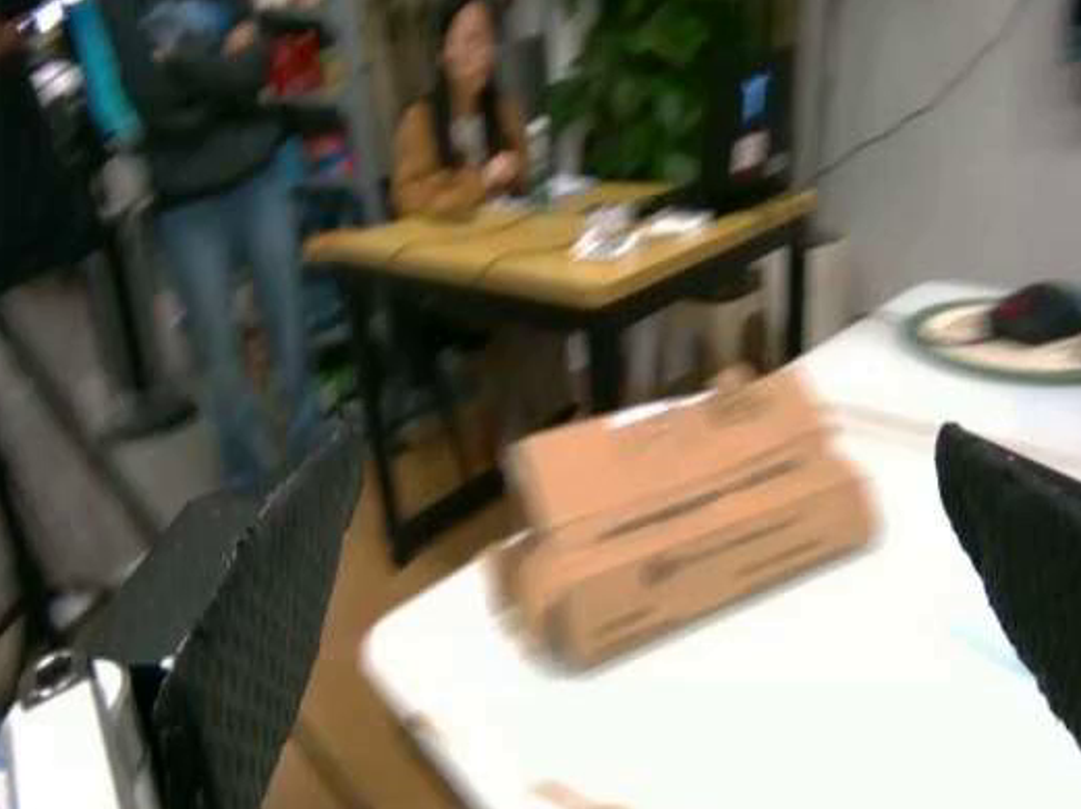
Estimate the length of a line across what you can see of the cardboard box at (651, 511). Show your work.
True span ≈ 22.3 cm
Opposite edges: (503, 576), (827, 435)
Apparent span = √((827 − 503)² + (576 − 435)²) = 353 px
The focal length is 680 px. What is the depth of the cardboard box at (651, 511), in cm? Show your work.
Distance from the camera = focal length × true span ÷ apparent span = 680 × 22.3 ÷ 353 = 43.0 cm
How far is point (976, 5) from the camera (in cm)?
213.6
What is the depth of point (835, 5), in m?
2.433
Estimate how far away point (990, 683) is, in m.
0.329
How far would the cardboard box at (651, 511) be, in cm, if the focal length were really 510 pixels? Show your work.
Distance from the camera = focal length × true span ÷ apparent span = 510 × 22.3 ÷ 353 = 32.2 cm
